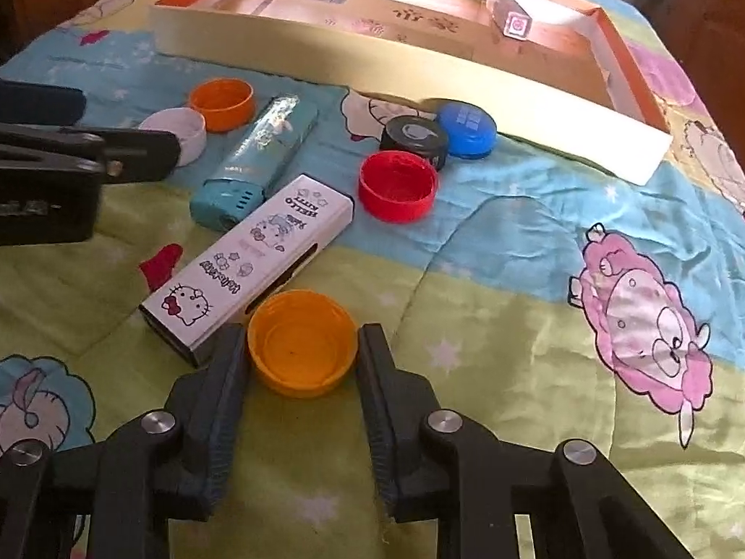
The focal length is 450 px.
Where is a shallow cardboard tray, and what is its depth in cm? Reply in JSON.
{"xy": [387, 44], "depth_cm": 20.0}
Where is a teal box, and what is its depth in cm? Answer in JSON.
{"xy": [253, 160], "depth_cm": 17.3}
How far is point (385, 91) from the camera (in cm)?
21.9
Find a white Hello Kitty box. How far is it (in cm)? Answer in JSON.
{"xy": [248, 258], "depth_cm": 13.9}
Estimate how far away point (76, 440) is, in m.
0.10
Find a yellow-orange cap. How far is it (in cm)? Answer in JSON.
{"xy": [304, 351], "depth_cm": 11.6}
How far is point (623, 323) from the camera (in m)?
0.13
